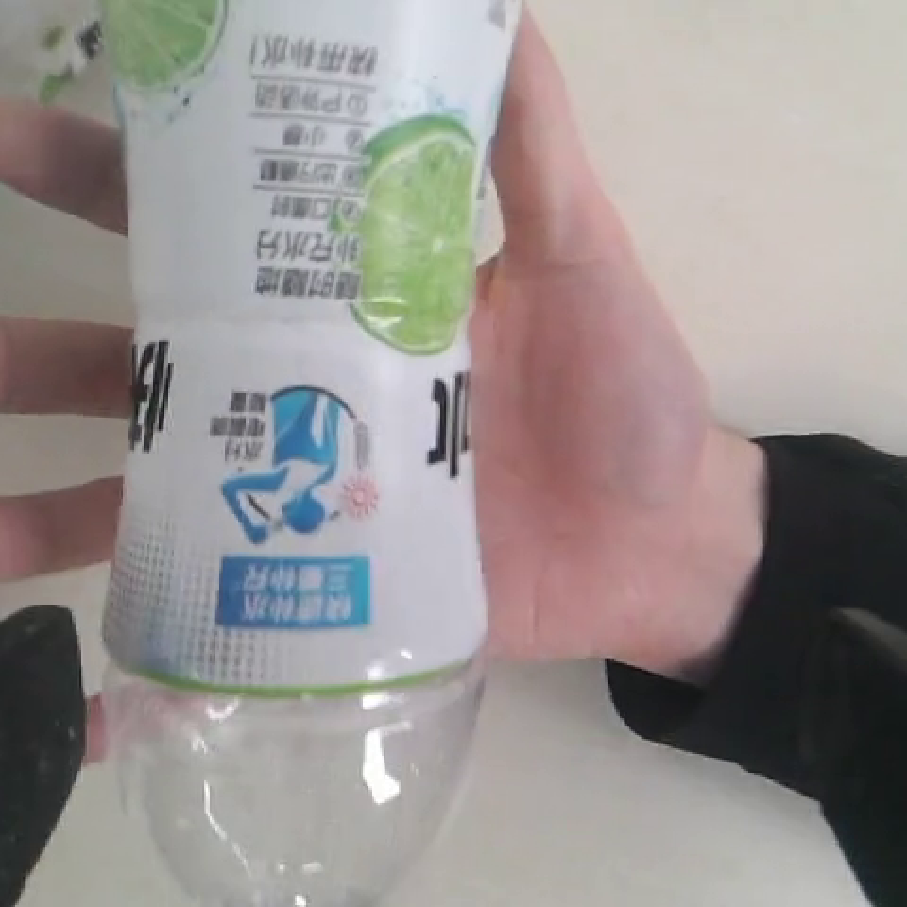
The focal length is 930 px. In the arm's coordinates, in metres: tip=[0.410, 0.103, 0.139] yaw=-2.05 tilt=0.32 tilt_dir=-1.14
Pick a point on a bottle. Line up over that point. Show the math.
Bottle: pixel (297, 622)
Going straight down, the gripper lands at: (439, 664)
Offset right in the image ≈ -0.019 m
Offset up in the image ≈ 0.008 m
Image right, in the arm's axes = (cos(yaw), sin(yaw)) = (cos(-2.05), sin(-2.05)) = (-0.461, -0.887)
Image up, in the arm's axes = (-sin(yaw), cos(yaw)) = (0.887, -0.461)
Move = offset right × image right + offset up × image up = -0.019 × (-0.461, -0.887) + 0.008 × (0.887, -0.461) = (0.016, 0.013) m
Target = tip + move = (0.410, 0.103) + (0.016, 0.013) = (0.426, 0.116) m
Length of the move = √(0.016² + 0.013²) = 0.021 m
Lined up to begin with (within 0.02 m)? 0.021 ≥ 0.02, so no
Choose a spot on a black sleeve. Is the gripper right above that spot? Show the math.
Black sleeve: pixel (881, 548)
Going straight down, the gripper lands at: (439, 664)
Offset right in the image ≈ 0.116 m
Offset up in the image ≈ -0.004 m
Image right, in the arm's axes = (cos(yaw), sin(yaw)) = (cos(-2.05), sin(-2.05)) = (-0.461, -0.887)
Image up, in the arm's axes = (-sin(yaw), cos(yaw)) = (0.887, -0.461)
Move = offset right × image right + offset up × image up = 0.116 × (-0.461, -0.887) + (-0.004) × (0.887, -0.461) = (-0.057, -0.101) m
Target = tip + move = (0.410, 0.103) + (-0.057, -0.101) = (0.353, 0.002) m
Length of the move = √((-0.057)² + (-0.101)²) = 0.116 m
Lined up (within 0.02 m)? 0.116 ≥ 0.02, so no
